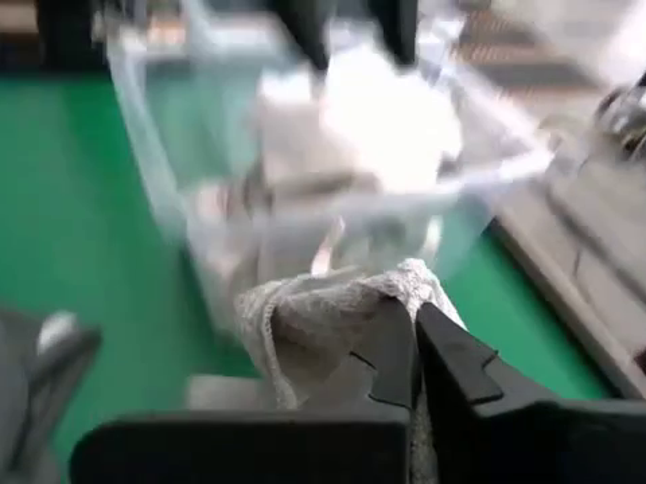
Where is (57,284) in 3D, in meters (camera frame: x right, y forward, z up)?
(-0.191, 0.336, -0.031)

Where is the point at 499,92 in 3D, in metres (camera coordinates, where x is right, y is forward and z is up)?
(1.092, 2.593, 0.926)

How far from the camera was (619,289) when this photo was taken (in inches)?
62.27

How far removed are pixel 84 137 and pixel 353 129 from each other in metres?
0.324

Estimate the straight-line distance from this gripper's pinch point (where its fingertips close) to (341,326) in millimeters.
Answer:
22

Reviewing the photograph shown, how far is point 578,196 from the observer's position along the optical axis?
1969 mm

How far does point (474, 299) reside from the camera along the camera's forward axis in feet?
1.250

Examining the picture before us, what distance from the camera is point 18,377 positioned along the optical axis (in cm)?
26.1

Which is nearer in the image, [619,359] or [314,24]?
[314,24]

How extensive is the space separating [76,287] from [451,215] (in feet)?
0.895

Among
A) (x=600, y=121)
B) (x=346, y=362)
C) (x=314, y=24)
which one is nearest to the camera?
(x=346, y=362)

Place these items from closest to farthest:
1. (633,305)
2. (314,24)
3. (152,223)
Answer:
1. (314,24)
2. (152,223)
3. (633,305)

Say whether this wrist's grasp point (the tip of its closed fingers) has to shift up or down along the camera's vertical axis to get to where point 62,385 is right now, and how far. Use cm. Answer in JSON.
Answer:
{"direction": "down", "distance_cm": 6.9}

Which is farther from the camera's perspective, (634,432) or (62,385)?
(62,385)

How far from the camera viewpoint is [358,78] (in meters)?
0.271

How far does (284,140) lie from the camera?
254 mm

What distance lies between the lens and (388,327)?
88mm

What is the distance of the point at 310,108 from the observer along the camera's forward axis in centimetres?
25.6

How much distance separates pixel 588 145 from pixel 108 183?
259.0 centimetres

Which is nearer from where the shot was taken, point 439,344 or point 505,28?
point 439,344

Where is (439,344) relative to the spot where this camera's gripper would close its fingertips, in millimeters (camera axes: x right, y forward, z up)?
(-1, -30, 0)

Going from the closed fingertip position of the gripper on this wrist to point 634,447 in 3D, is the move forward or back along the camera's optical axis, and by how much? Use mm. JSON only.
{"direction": "back", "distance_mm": 75}

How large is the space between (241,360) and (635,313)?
171.4cm

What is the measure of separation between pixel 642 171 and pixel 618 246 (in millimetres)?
770

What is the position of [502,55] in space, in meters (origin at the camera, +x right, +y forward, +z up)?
(1.287, 3.006, 1.336)

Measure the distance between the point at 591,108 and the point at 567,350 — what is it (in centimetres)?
290.8

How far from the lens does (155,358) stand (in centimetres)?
30.6
